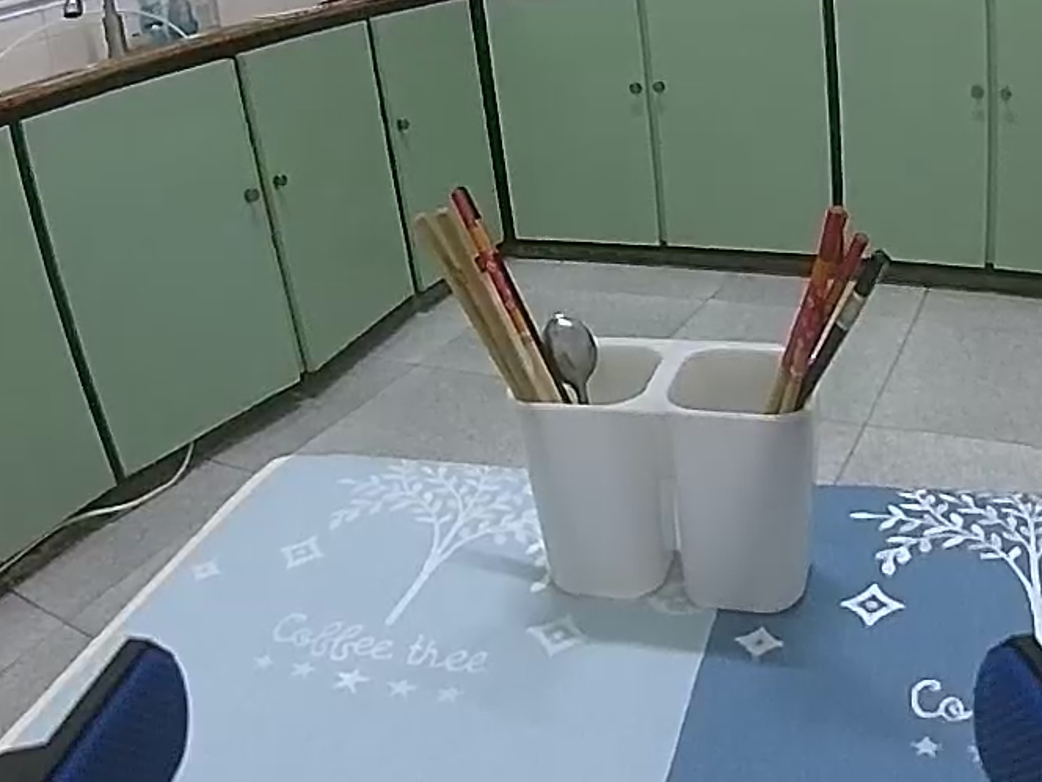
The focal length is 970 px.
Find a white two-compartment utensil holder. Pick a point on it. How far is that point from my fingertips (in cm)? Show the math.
Where the fingertips would meet: pixel (589, 647), depth ≈ 12.9 cm
White two-compartment utensil holder: pixel (670, 457), depth ≈ 46.5 cm
Forward = object depth - fingertip depth = 46.5 - 12.9 = 33.6 cm
Right of the fingertips ≈ 4.2 cm
Down from the fingertips ≈ 0.0 cm
Distance = sqrt(forward^2 + right^2 + down^2) = sqrt(33.6^2 + 4.2^2 + 0.0^2) = 33.9 cm
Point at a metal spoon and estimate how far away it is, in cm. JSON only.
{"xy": [582, 352], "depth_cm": 51.9}
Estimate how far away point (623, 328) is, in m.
2.17
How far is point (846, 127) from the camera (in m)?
2.11
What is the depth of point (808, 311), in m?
0.39
